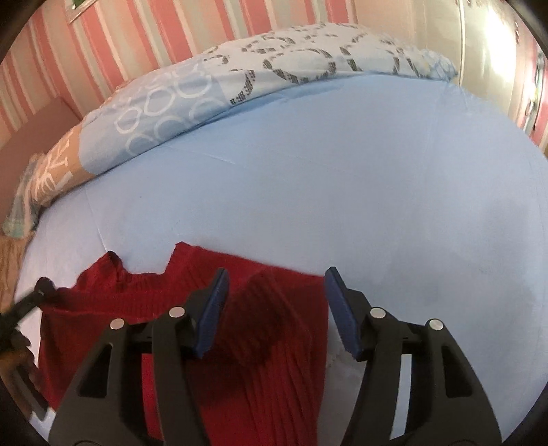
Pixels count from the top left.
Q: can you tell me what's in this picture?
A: a dark red garment is spread out on a bed with a light blue sheet, with black gripper fingers reaching over it and a patterned cloth along the far side.
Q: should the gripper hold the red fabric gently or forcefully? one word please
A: gently
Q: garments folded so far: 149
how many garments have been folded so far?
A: 149 garments have been folded so far.
Q: distance camera point (284, 355)
I need it in centimetres. Roughly is fine. Number only.
A: 13
Q: Next, the distance between the red ribbed knit garment near (266, 319) and point (293, 129). I need it in centimetres. Roughly is fine. Number only.
A: 30
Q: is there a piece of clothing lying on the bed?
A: yes, there is
